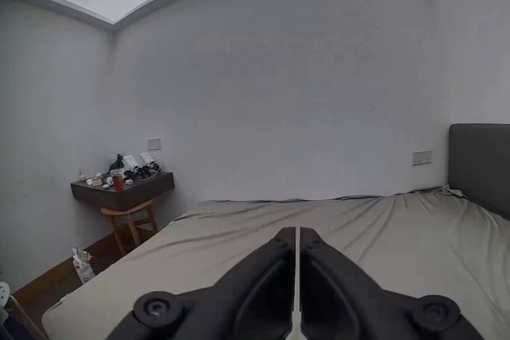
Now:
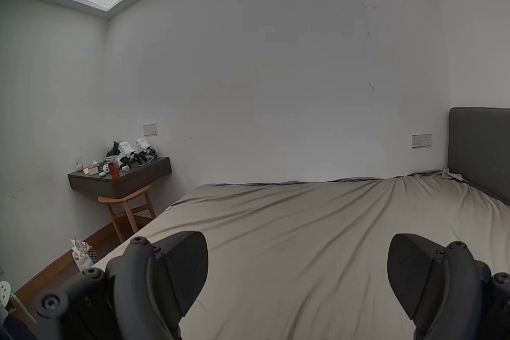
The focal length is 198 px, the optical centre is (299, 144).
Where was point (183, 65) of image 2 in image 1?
[188, 82]
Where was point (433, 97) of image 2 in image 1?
[432, 114]
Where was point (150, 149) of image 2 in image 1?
[153, 164]
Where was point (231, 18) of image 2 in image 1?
[235, 37]
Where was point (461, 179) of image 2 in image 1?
[461, 195]
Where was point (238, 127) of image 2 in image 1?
[241, 145]
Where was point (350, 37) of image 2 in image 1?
[351, 57]
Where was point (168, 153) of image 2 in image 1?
[172, 168]
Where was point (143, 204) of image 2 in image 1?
[145, 218]
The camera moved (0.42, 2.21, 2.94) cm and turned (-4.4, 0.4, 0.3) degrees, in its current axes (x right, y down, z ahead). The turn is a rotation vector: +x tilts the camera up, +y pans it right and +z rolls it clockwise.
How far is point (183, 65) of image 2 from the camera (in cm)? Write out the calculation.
Same point in image 1: (188, 82)
Lens distortion: too large to triangulate
Depth by eye ~ 130.3 cm
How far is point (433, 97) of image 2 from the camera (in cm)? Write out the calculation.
Same point in image 1: (432, 114)
Lens distortion: too large to triangulate
Depth by eye ~ 124.1 cm
